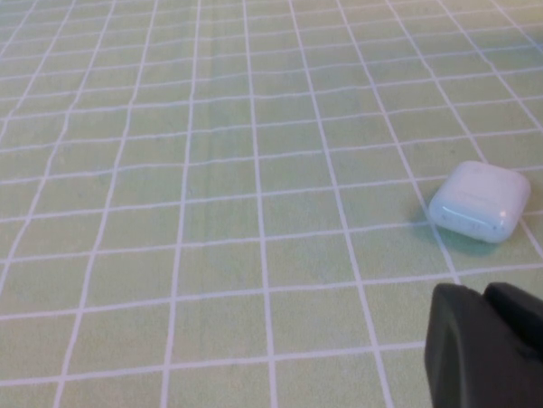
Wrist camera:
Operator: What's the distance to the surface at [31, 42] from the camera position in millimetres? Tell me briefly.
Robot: The depth is 554 mm.
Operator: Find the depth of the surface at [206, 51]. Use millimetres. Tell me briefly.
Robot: About 502 mm.
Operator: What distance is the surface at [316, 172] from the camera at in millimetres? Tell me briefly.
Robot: It's about 355 mm away.
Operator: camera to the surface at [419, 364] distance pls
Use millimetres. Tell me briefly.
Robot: 245 mm.
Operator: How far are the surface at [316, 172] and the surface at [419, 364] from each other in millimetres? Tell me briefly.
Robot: Just about 148 mm.
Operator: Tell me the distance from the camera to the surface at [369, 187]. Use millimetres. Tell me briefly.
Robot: Looks like 338 mm.
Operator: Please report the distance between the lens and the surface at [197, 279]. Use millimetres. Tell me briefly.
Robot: Looks like 295 mm.
